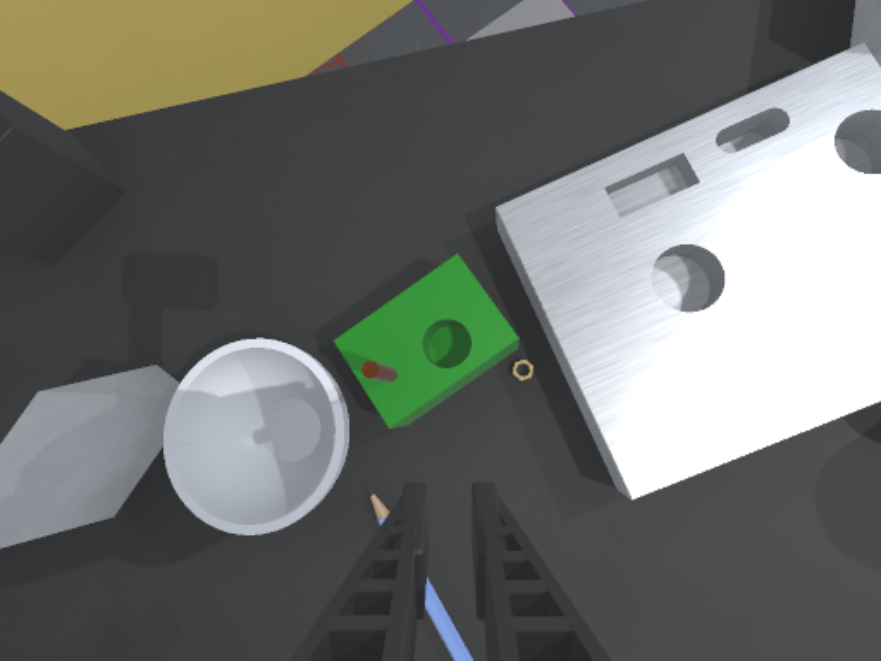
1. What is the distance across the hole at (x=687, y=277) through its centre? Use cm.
Around 3.1 centimeters.
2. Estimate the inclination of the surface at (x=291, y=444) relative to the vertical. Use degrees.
Around 90°.
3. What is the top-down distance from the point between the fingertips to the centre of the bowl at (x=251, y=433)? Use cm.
Around 10.3 centimeters.
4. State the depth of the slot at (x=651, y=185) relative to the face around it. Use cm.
Around 1.2 centimeters.
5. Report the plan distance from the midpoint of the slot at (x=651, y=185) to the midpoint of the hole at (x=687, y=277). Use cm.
Around 4.7 centimeters.
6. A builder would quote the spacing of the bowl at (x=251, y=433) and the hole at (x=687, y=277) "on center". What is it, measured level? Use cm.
Around 21.0 centimeters.
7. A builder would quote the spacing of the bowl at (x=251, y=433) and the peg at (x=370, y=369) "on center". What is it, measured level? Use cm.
Around 6.9 centimeters.
